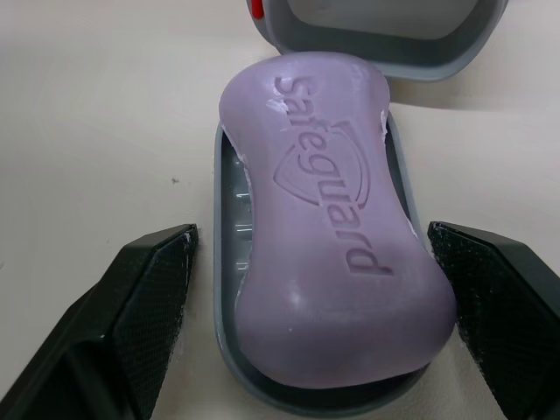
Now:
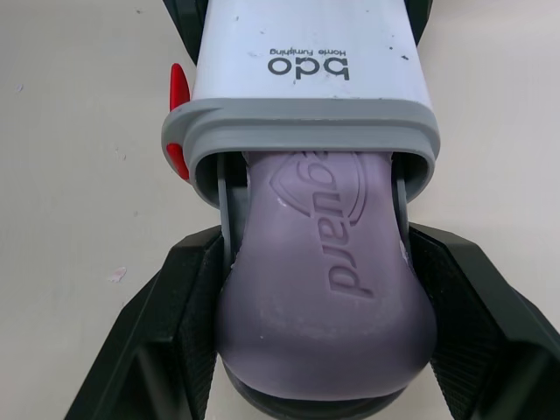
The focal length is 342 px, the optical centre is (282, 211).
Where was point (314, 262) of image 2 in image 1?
moved
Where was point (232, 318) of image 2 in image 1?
moved
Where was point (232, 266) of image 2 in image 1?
on the gripper
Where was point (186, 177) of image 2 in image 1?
moved
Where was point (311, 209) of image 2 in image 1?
moved
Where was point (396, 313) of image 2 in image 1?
moved
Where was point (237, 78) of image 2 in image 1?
out of view
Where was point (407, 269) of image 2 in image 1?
on the gripper
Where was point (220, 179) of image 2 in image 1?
moved
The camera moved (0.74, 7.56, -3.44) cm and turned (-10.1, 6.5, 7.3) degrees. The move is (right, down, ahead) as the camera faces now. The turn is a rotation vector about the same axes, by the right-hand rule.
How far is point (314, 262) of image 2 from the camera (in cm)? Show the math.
Same point in image 1: it moved, so can't triangulate
Estimated depth ≈ 7.2 cm
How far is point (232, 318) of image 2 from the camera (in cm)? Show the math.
Same point in image 1: it moved, so can't triangulate
Estimated depth ≈ 7.2 cm
